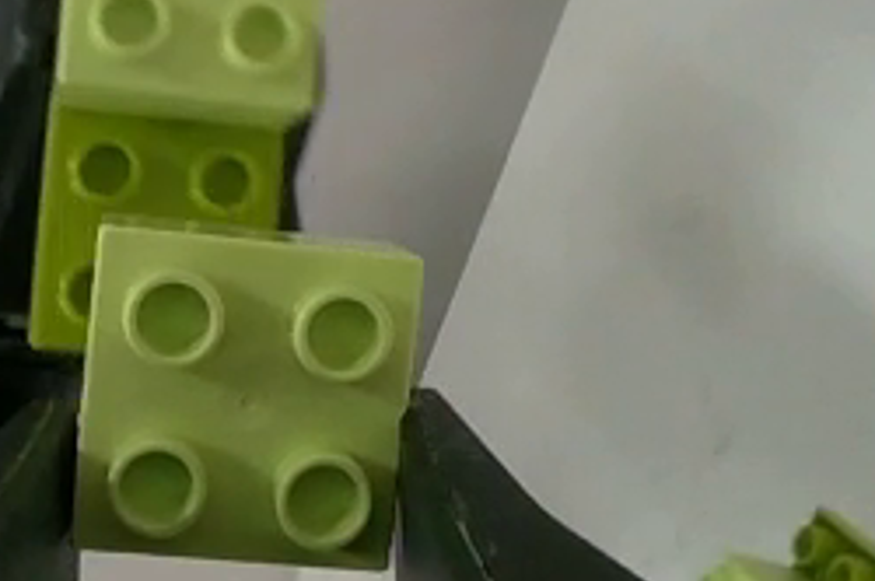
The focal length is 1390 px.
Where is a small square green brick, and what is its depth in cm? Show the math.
Pixel: (250, 372)
Endpoints: (232, 557), (261, 236)
Apparent size = sqrt((261 - 232)**2 + (557 - 236)**2) = 322 px
Physical size ~ 3.1 cm
Depth = focal length * physical size / apparent size = 1390 * 3.1 / 322 = 13.4 cm
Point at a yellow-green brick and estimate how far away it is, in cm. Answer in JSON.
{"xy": [110, 162], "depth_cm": 16.4}
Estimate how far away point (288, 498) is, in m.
0.14
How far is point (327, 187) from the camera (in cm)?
76.5
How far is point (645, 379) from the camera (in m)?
0.49
